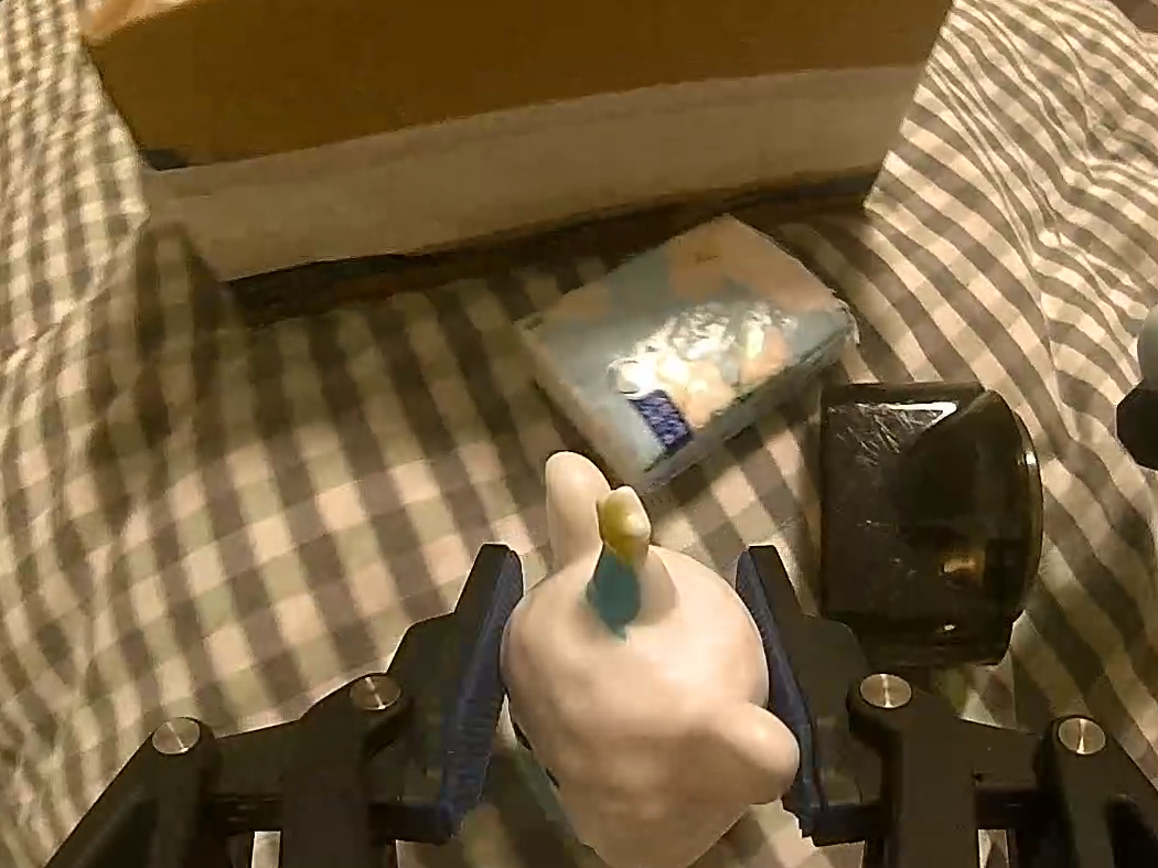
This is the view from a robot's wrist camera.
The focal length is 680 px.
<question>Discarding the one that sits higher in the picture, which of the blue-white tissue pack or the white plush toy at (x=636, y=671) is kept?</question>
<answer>the white plush toy</answer>
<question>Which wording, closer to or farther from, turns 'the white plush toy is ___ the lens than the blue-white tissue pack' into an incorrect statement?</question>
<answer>farther from</answer>
